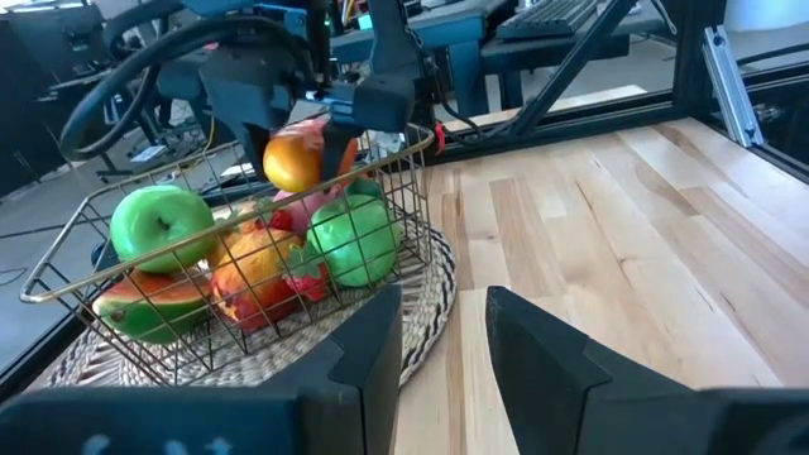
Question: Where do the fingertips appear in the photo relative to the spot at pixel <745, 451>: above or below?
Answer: above

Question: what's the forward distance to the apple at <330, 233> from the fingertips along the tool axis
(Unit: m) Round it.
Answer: about 0.22 metres

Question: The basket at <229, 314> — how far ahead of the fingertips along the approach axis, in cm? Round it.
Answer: about 19 centimetres

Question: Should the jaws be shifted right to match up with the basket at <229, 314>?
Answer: no

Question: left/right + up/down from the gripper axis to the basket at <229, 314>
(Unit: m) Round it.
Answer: 0.16 metres to the left; 0.12 metres down

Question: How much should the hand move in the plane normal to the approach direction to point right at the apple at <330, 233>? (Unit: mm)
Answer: 75 millimetres to the left; 62 millimetres down

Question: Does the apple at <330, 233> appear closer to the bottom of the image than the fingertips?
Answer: no

